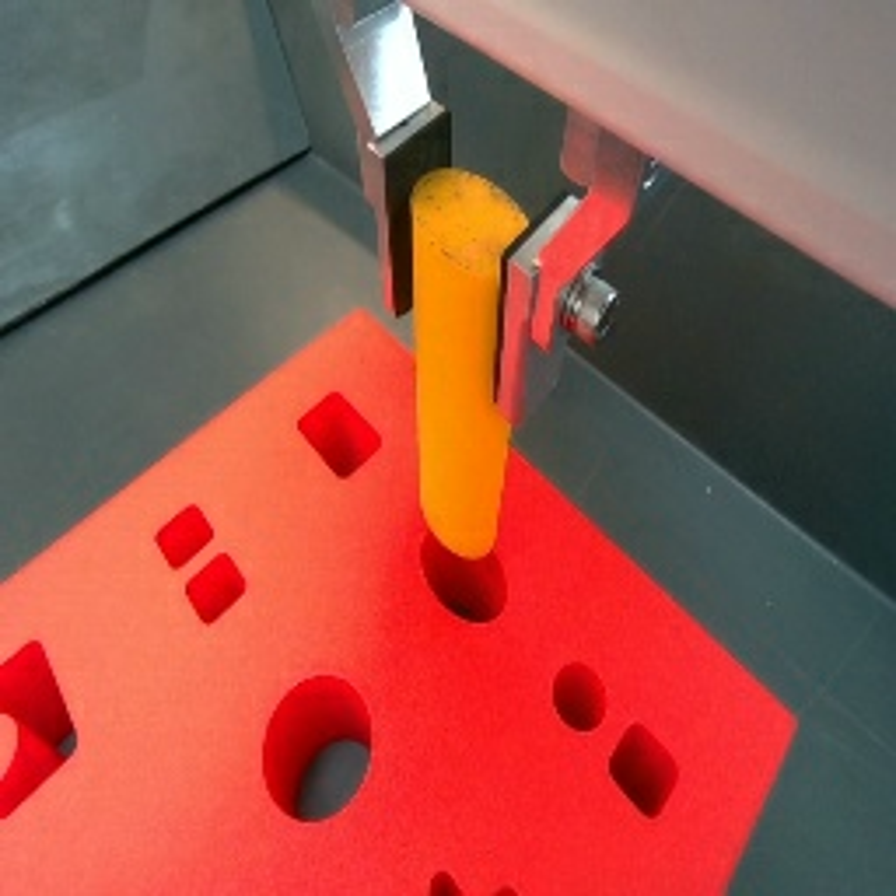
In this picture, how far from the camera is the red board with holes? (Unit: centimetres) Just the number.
18.7
